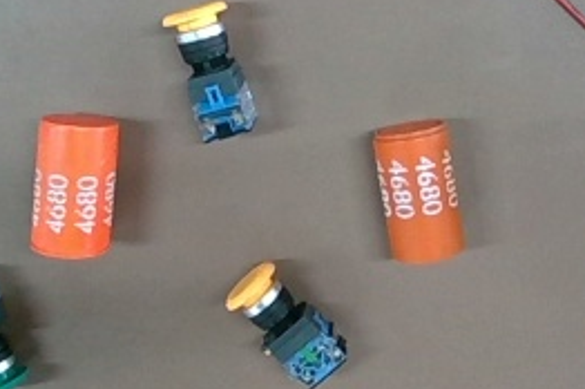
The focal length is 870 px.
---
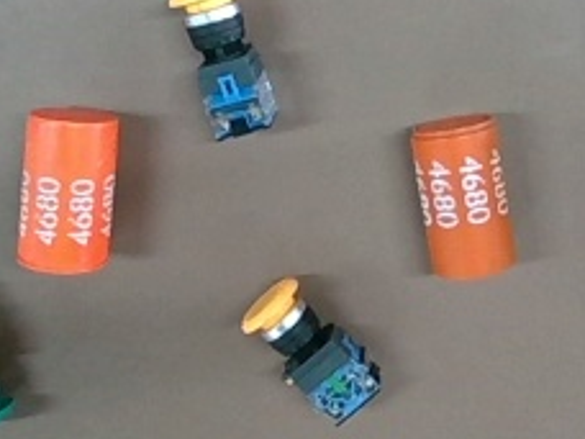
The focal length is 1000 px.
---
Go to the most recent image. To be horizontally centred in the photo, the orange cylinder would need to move left.
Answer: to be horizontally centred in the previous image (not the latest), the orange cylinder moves left.
